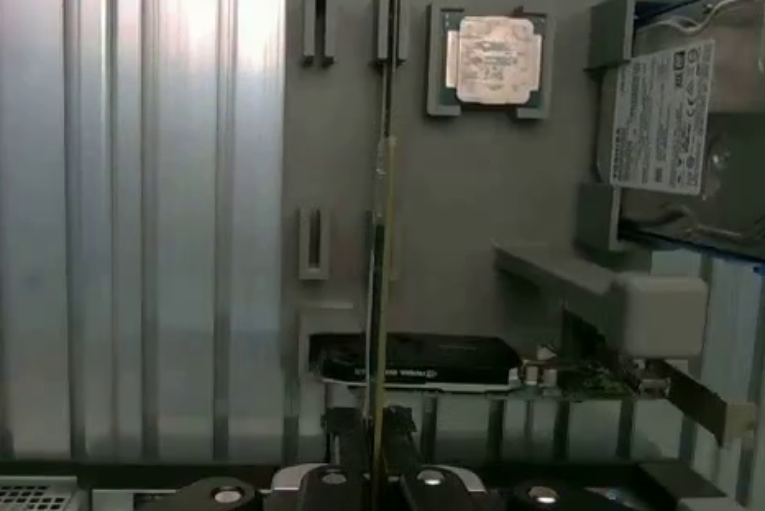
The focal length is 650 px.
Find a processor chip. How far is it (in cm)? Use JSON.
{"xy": [499, 50], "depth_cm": 32.4}
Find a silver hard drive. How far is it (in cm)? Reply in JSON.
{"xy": [711, 132], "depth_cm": 24.9}
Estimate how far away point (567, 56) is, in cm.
34.2
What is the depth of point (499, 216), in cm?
34.9
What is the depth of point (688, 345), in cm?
21.9
